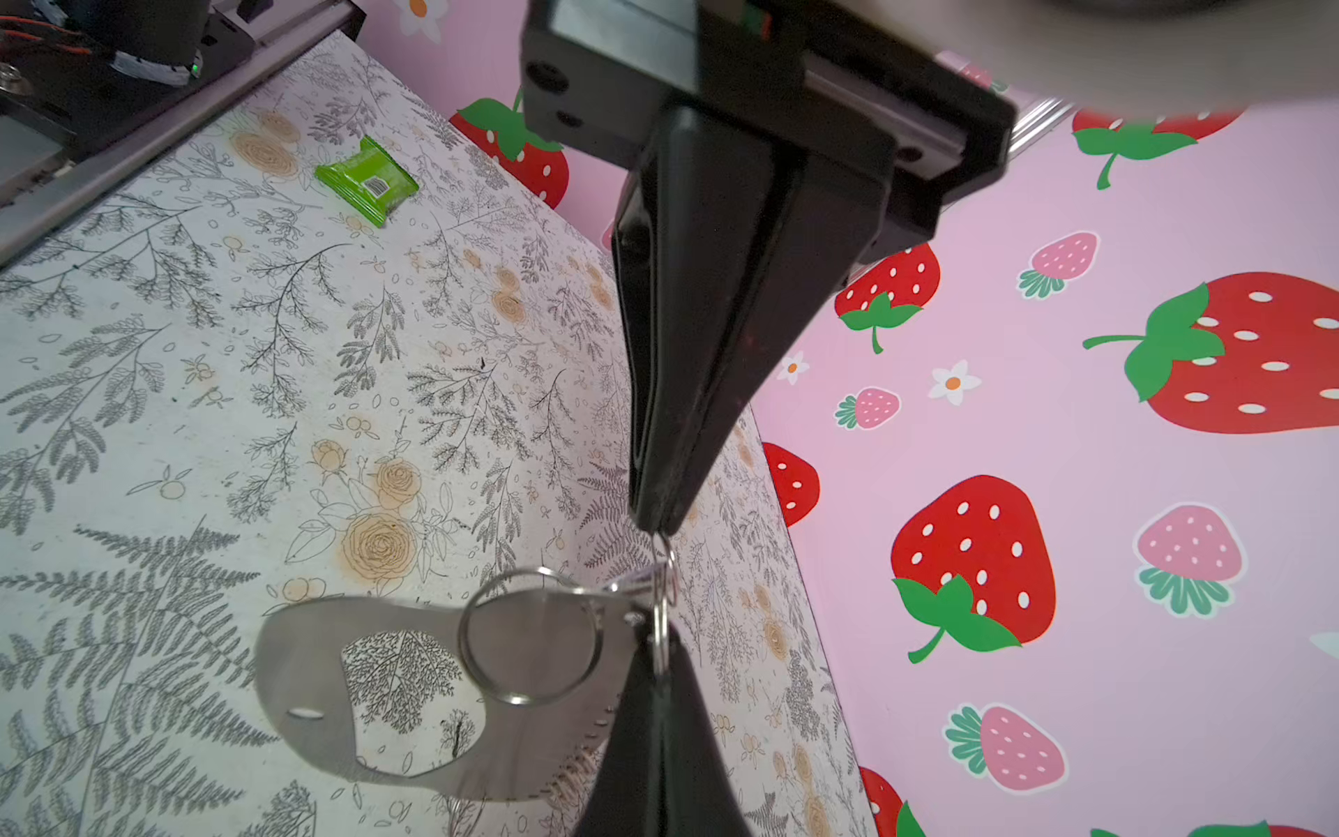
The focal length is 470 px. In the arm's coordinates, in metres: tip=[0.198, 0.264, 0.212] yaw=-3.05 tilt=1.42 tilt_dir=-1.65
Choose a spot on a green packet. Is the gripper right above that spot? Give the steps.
Green packet: pixel (369, 178)
Spot straight below the gripper: below the picture
Error right in the picture ≈ -0.147 m
Error up in the picture ≈ 0.374 m
Picture right, in the arm's axes = (cos(yaw), sin(yaw)) = (cos(-3.05), sin(-3.05)) = (-0.996, -0.091)
Picture up, in the arm's axes = (-sin(yaw), cos(yaw)) = (0.091, -0.996)
Move = error right · picture right + error up · picture up = -0.147 · (-0.996, -0.091) + 0.374 · (0.091, -0.996) = (0.180, -0.359) m
New position = tip + move = (0.198, 0.264) + (0.180, -0.359) = (0.378, -0.095) m
Length of the move = √(0.180² + (-0.359)²) = 0.402 m
Lined up (within 0.02 m)? 0.402 ≥ 0.02, so no
